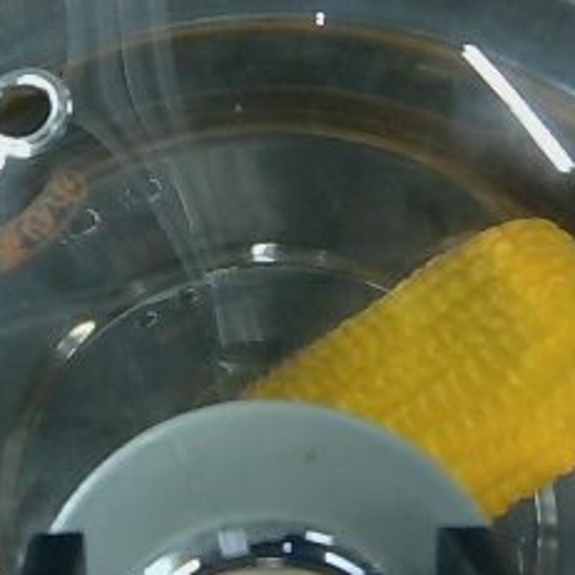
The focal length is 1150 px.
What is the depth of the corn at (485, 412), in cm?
22.4
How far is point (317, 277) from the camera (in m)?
0.27
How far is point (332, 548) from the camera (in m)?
0.14
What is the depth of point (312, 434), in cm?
16.1
